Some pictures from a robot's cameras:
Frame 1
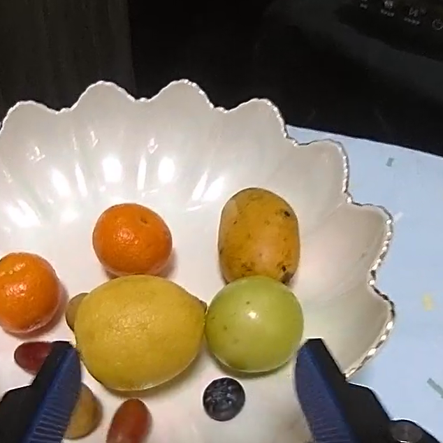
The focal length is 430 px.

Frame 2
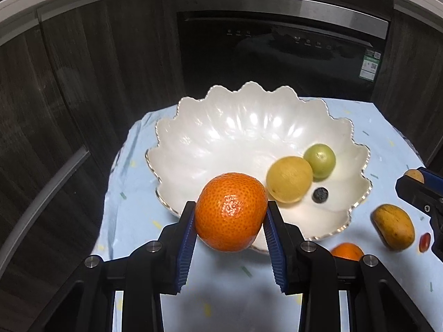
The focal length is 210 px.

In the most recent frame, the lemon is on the right.
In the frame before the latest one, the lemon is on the left.
